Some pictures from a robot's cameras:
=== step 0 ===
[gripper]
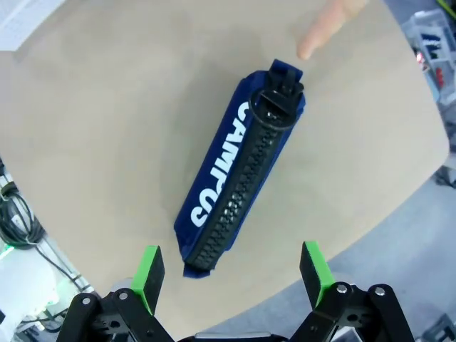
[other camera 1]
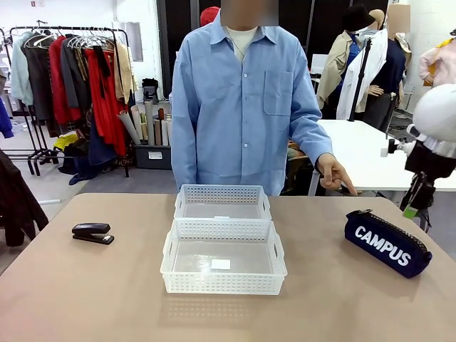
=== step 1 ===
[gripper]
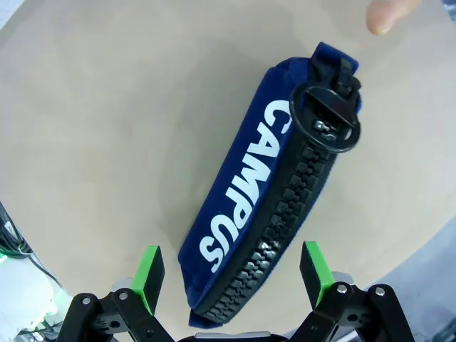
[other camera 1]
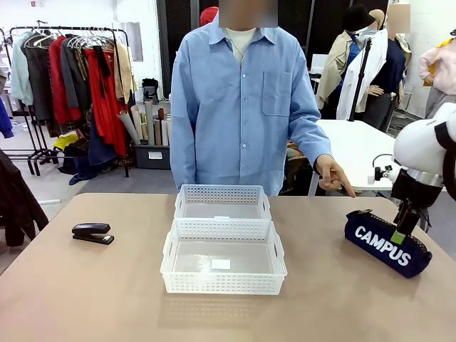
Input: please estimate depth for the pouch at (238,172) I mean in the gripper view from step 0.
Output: About 212 mm
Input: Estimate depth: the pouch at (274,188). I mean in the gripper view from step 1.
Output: About 138 mm
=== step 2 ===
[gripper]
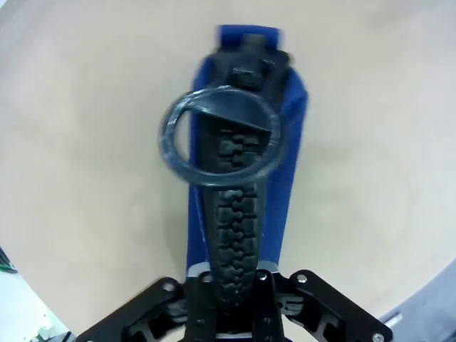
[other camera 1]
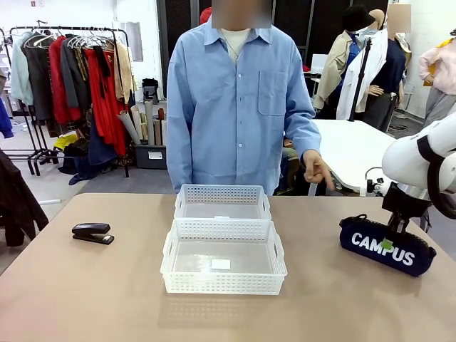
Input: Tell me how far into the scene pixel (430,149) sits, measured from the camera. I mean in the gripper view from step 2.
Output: About 180 mm
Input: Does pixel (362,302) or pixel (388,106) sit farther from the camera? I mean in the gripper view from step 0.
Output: Pixel (388,106)
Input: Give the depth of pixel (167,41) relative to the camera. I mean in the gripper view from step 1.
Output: About 201 mm
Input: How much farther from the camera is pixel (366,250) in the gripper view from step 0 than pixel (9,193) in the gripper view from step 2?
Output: 1175 mm
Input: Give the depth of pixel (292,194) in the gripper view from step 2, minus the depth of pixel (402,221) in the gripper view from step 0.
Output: -1164 mm
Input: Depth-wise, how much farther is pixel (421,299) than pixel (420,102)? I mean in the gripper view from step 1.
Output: About 1187 mm
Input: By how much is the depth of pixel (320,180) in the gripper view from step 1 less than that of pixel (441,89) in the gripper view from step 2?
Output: 32 mm
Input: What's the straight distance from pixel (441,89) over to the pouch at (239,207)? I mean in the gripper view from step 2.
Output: About 224 mm
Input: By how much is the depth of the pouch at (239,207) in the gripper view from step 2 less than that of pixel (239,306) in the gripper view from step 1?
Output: 78 mm
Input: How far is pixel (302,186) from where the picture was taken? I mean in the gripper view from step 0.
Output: About 317 mm
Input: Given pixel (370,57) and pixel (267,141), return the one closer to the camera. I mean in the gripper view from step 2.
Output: Pixel (267,141)
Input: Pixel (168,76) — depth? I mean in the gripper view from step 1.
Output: About 209 mm
